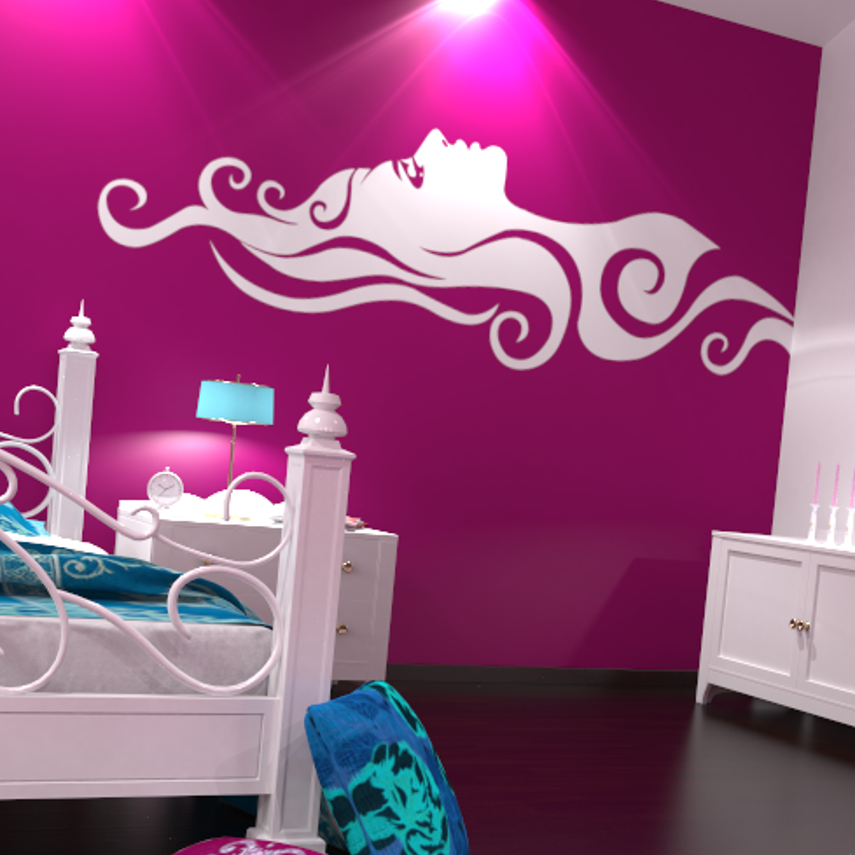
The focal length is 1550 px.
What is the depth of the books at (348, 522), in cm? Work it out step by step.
Opposite edges: (273, 517), (365, 525)
True size ≈ 28.7 cm
Size in the image = √((365 − 273)² + (525 − 517)²) = 92 px
Depth = focal length × true size ÷ size in the image = 1550 × 28.7 ÷ 92 = 483.5 cm
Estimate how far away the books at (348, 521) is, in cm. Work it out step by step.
Opposite edges: (269, 521), (364, 522)
True size ≈ 29.5 cm
Size in the image = √((364 − 269)² + (522 − 521)²) = 95 px
Depth = focal length × true size ÷ size in the image = 1550 × 29.5 ÷ 95 = 481.3 cm
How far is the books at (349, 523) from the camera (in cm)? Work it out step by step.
Opposite edges: (270, 523), (365, 523)
True size ≈ 29.5 cm
Size in the image = 365 − 270 = 95 px
Depth = focal length × true size ÷ size in the image = 1550 × 29.5 ÷ 95 = 481.3 cm
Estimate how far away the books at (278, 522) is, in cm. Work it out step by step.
Opposite edges: (271, 524), (363, 524)
True size ≈ 28.7 cm
Size in the image = 363 − 271 = 92 px
Depth = focal length × true size ÷ size in the image = 1550 × 28.7 ÷ 92 = 483.5 cm
